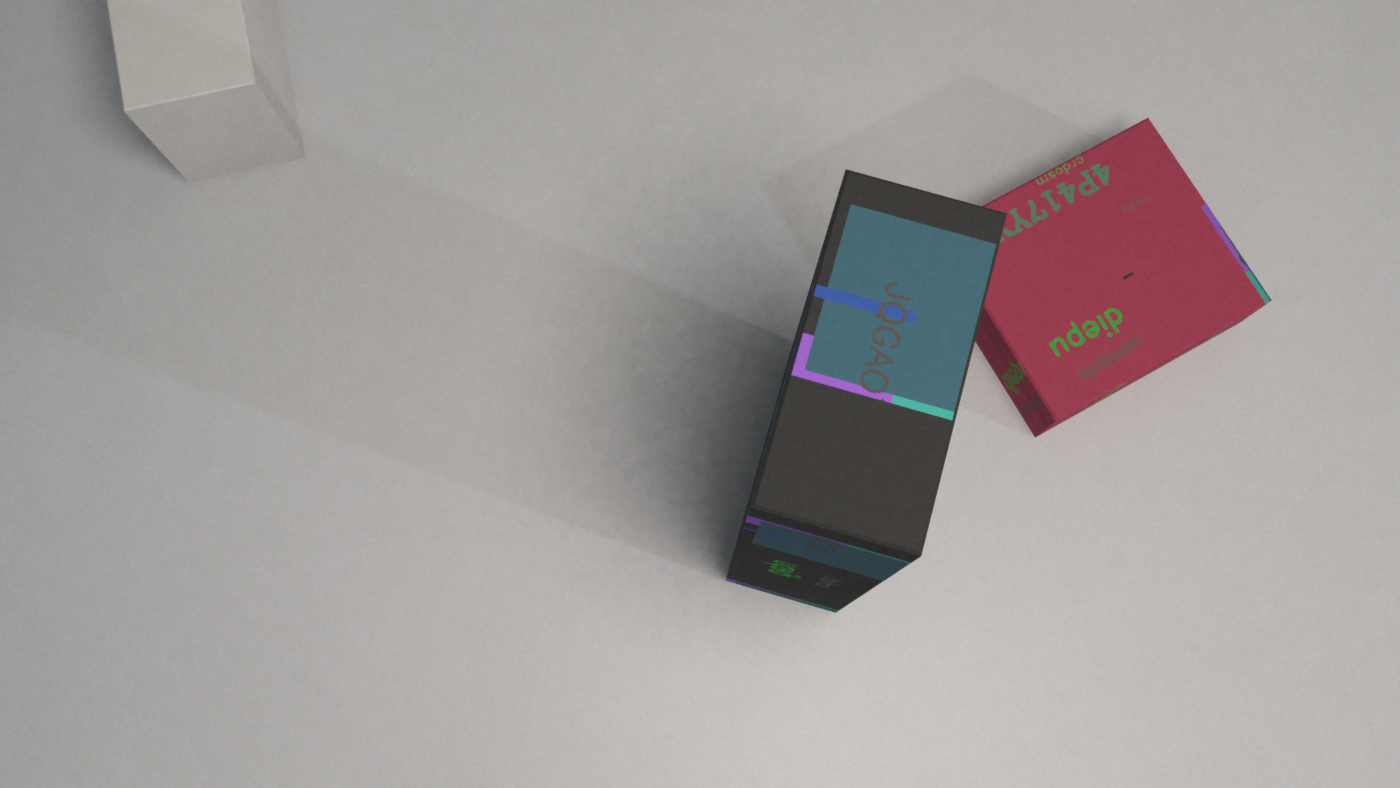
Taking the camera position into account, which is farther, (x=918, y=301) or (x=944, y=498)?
(x=944, y=498)

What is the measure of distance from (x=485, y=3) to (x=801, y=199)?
14.3cm

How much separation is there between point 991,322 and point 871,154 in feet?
0.279

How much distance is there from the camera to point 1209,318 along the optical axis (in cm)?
46.4

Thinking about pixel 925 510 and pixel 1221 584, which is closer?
pixel 925 510

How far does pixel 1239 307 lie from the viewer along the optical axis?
0.465m

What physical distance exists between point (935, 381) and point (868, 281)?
2.8cm

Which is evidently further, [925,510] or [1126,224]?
[1126,224]

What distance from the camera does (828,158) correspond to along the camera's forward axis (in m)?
0.506

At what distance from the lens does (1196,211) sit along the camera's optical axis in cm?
47.3

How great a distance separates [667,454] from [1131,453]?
16.4 cm

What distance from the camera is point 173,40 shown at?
1.463 feet

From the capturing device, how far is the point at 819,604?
17.95 inches

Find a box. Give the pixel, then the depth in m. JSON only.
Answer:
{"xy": [1106, 277], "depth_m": 0.467}

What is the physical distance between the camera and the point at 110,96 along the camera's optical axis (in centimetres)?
50.8

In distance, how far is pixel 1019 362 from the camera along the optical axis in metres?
0.460

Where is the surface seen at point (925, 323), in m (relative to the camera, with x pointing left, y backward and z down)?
(-0.052, -0.313, -0.016)

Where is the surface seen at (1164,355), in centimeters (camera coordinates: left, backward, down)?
(-15.7, -46.0, -1.3)
